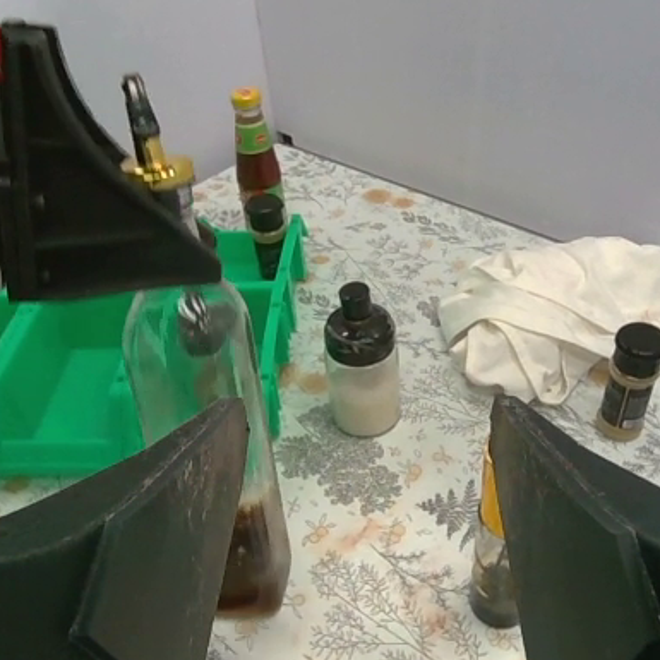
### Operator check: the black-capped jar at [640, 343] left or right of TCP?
Right.

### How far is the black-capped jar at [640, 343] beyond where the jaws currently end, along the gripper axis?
Approx. 24.9 centimeters.

